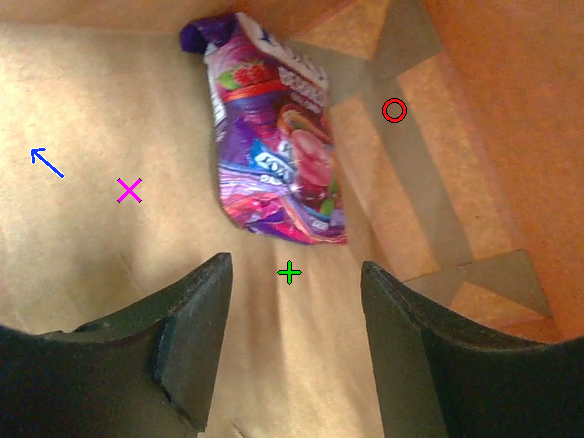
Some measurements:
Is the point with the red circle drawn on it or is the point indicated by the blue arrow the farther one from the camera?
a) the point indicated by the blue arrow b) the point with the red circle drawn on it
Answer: b
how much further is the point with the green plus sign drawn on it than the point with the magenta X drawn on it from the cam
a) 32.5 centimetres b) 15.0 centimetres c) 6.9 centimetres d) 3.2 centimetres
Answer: c
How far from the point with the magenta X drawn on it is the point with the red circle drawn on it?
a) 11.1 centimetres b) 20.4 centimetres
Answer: b
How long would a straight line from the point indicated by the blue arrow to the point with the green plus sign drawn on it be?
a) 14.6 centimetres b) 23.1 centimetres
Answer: a
